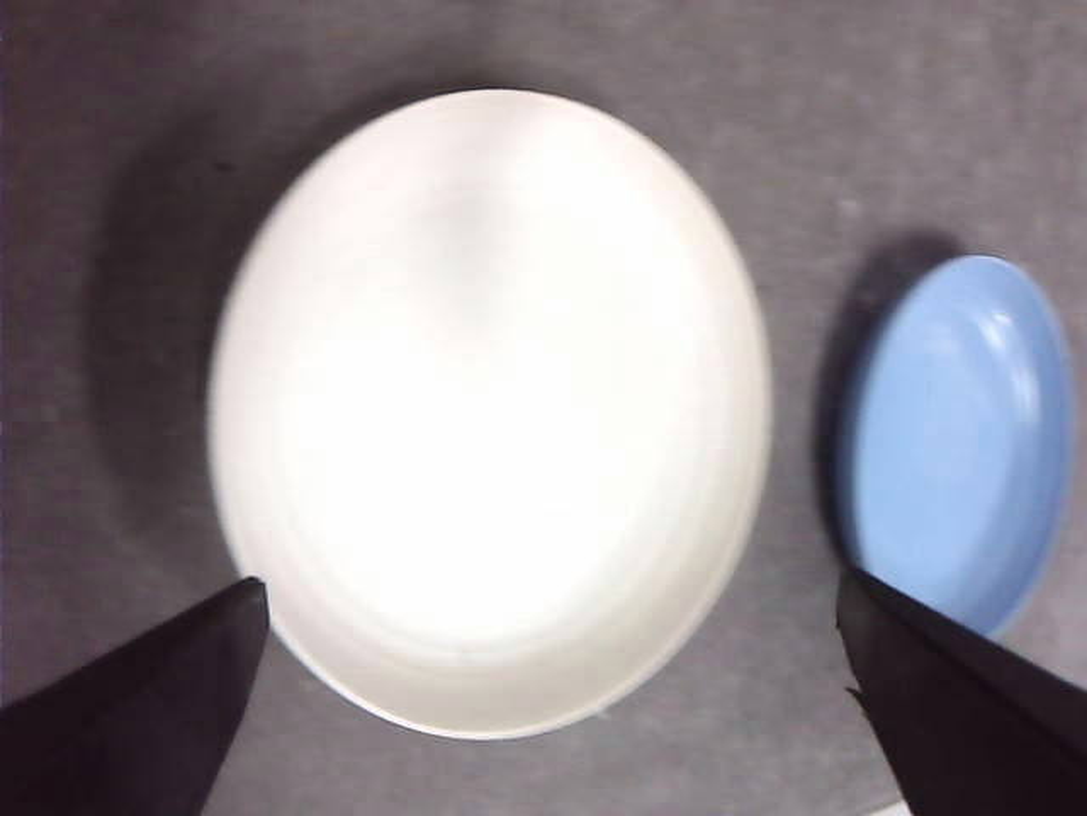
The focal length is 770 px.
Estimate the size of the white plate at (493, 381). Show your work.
Physical span ≈ 19.8 cm
Opposite edges: (489, 90), (489, 736)
Span in the image = 736 - 90 = 646 px
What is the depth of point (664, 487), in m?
0.311
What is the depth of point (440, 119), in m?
0.225
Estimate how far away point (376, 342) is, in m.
0.241
